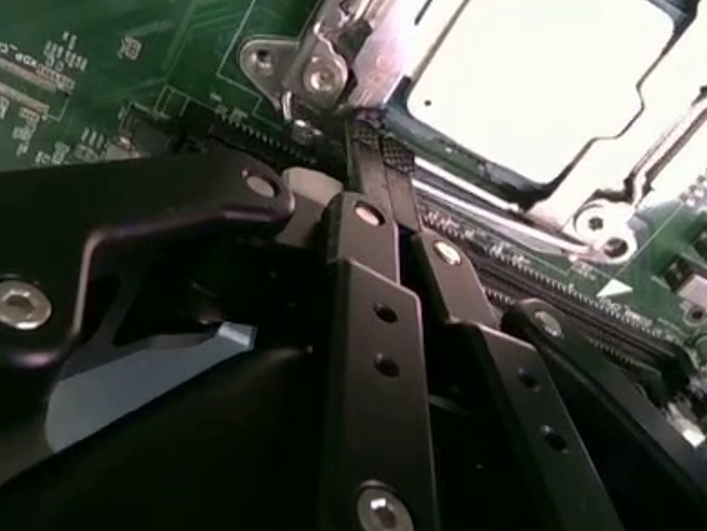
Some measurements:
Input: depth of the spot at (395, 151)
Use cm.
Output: Maybe 14.9 cm.
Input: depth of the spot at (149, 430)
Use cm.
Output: Maybe 7.3 cm.
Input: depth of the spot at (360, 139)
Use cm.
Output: Maybe 14.5 cm.
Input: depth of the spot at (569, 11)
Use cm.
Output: Maybe 13.6 cm.
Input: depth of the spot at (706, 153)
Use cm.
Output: Maybe 15.8 cm.
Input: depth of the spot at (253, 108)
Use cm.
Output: Maybe 15.4 cm.
